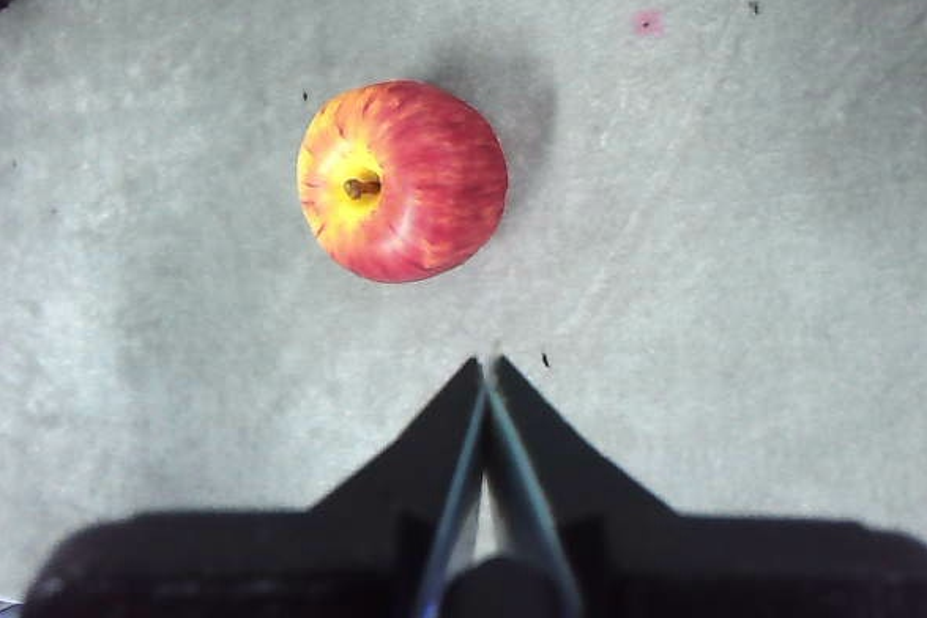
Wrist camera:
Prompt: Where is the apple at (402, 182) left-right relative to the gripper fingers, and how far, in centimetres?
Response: 2.9 centimetres left

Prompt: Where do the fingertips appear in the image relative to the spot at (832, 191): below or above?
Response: below

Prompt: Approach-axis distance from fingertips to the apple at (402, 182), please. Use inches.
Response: 4.4 inches

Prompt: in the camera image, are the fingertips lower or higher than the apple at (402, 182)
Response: lower

